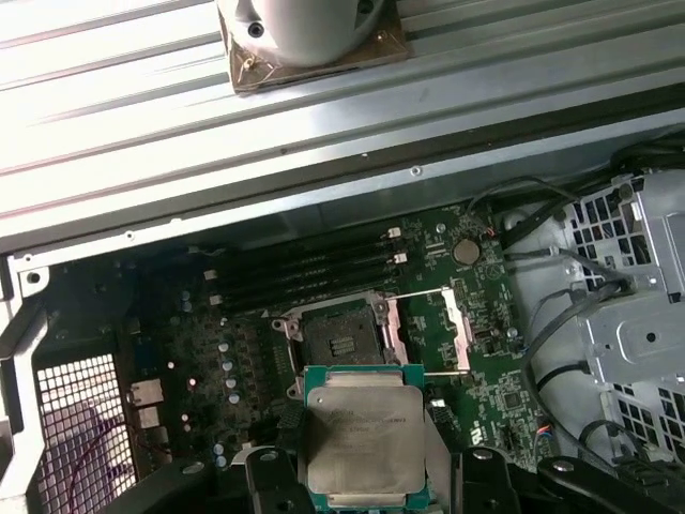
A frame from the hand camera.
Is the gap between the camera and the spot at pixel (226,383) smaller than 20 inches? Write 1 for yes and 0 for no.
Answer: 1
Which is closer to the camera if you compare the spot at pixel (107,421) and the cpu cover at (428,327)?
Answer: spot at pixel (107,421)
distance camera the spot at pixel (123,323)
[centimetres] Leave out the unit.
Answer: 32
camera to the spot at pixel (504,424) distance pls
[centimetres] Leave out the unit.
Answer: 33
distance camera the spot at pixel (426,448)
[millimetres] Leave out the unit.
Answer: 153
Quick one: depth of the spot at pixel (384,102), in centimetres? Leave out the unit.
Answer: 38
